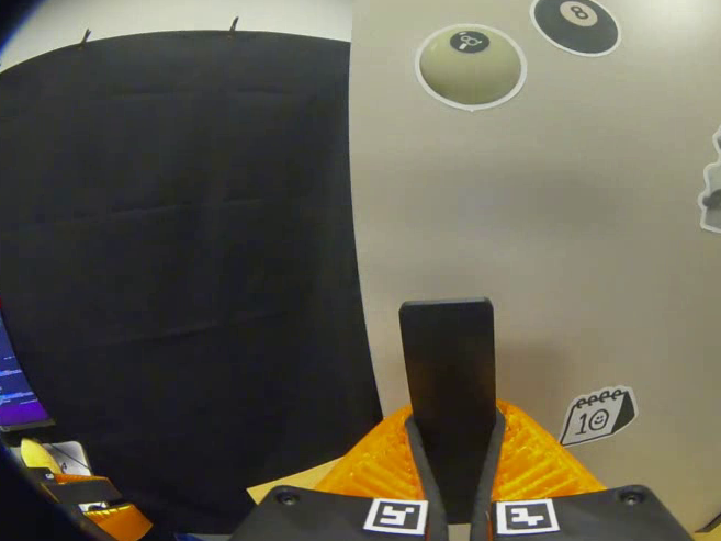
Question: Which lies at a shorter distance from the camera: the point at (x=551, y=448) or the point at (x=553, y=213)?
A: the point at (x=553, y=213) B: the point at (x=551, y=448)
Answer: B

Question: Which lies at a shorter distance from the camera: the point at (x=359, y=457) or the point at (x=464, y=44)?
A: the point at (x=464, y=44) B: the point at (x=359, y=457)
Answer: B

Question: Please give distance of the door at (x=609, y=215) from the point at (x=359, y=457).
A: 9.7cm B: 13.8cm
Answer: B

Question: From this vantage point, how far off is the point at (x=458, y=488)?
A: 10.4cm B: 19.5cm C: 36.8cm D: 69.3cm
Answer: A

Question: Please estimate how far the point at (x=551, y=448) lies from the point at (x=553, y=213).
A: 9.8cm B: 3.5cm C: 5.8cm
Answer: A

